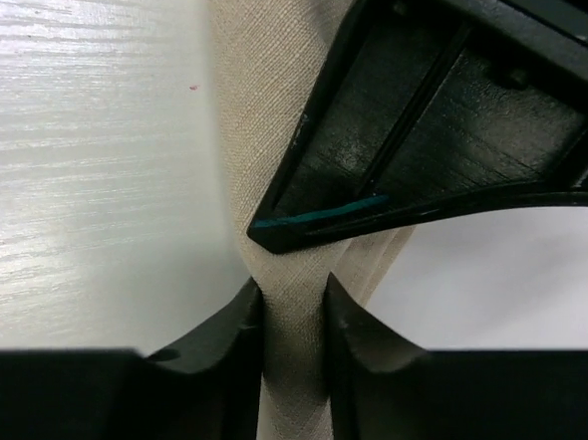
[request] Looking at this photo, what's the depth of the spot at pixel (46, 285), in inches? Return JSON.
[reply] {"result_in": 4.8}
[request] Which is nearer in depth, the spot at pixel (565, 15) or the spot at pixel (379, 195)? Return JSON.
[reply] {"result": "spot at pixel (565, 15)"}
[request] What depth would a depth sensor at the camera report for the spot at pixel (43, 92), in inches? Return JSON.
[reply] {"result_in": 4.6}
